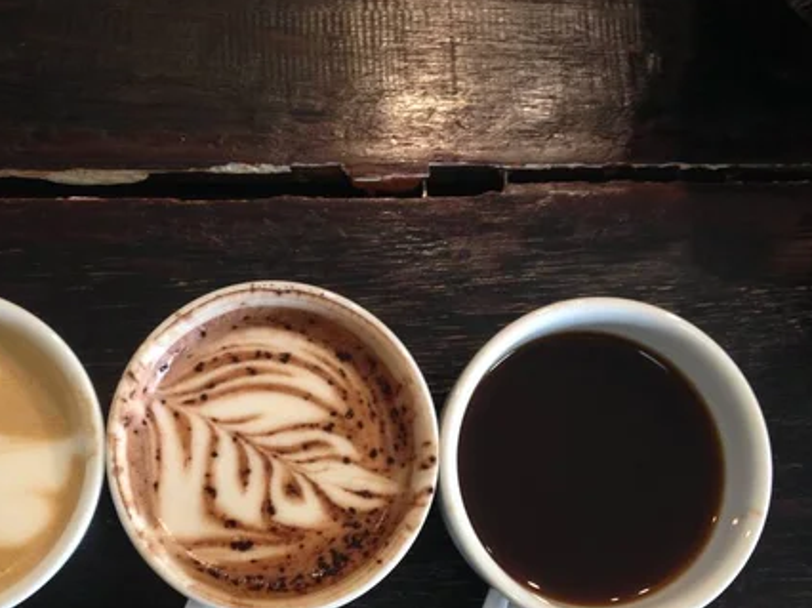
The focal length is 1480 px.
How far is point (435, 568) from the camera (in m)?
0.428
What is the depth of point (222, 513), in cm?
41.1
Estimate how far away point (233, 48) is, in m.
0.446
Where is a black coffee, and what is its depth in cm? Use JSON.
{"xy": [589, 467], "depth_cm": 41.5}
